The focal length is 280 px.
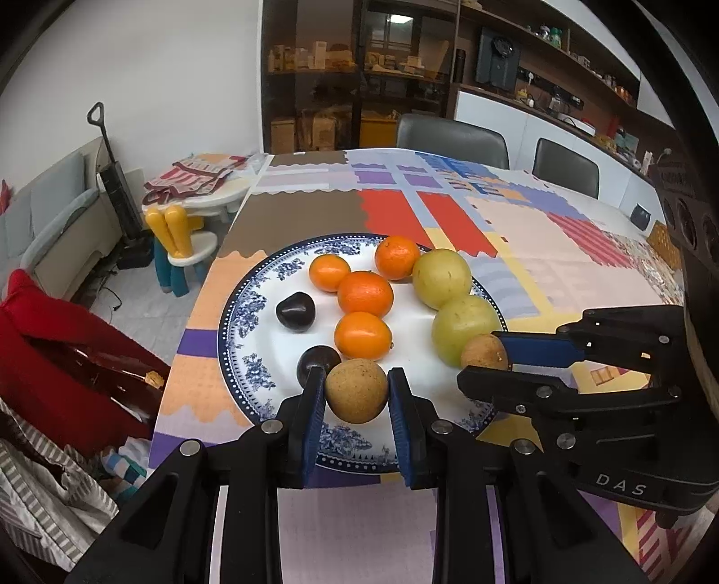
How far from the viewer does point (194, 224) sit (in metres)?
1.06

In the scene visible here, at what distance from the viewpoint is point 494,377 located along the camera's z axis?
0.11 m

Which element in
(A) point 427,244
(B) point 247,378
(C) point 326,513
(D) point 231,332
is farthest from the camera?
(A) point 427,244

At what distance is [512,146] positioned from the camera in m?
1.02

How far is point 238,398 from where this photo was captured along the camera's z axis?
5.69 inches

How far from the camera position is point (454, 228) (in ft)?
1.09

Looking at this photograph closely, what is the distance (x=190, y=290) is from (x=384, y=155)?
3.855ft

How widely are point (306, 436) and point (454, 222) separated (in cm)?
34.4

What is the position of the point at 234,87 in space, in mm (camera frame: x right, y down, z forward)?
(-644, -1154, 1014)

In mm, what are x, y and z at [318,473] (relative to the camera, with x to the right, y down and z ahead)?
(-21, 93, 133)

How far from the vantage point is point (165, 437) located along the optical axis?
0.415 feet

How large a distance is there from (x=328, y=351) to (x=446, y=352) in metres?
0.07

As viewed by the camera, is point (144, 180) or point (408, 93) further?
point (144, 180)

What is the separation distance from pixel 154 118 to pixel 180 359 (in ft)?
5.72

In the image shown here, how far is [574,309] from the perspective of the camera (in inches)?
9.43

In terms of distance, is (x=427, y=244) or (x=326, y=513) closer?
(x=326, y=513)

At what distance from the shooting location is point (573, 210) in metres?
0.50
